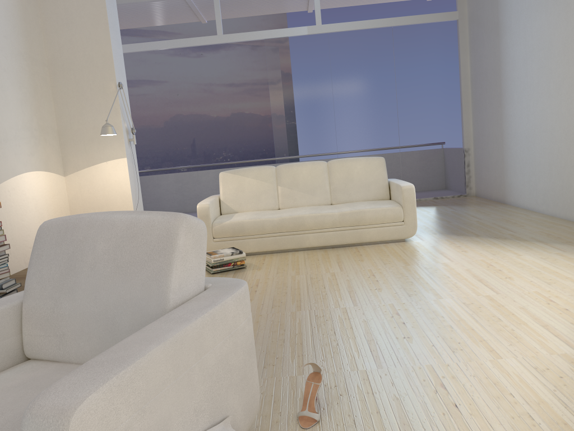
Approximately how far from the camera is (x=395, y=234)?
16.1ft

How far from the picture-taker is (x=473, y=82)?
7.59 m

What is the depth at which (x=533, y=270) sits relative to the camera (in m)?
3.56

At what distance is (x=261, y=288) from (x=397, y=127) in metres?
4.97

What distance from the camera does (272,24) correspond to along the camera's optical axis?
1493 cm

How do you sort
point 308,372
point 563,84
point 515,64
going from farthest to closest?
1. point 515,64
2. point 563,84
3. point 308,372

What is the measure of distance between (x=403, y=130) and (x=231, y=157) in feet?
22.2

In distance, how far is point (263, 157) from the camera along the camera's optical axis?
14.4 metres

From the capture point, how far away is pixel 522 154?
243 inches

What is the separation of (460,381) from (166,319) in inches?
51.6

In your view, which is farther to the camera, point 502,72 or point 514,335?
point 502,72

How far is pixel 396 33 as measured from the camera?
7.71 m

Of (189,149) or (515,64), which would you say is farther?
(189,149)

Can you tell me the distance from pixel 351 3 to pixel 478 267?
21.8ft

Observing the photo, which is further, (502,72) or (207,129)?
(207,129)

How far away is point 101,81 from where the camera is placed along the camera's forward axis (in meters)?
5.32

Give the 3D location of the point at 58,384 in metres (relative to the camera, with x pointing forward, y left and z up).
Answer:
(1.05, 0.48, -0.35)

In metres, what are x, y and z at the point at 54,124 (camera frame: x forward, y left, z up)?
(5.33, 2.50, 0.97)

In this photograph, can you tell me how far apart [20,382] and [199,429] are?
597 mm

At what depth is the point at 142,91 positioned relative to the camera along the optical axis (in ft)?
39.6

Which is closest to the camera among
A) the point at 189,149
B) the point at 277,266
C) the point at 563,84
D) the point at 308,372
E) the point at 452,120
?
the point at 308,372

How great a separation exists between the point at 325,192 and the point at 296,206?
0.36m

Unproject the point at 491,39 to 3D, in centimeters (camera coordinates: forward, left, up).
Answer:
(679, -280, 241)
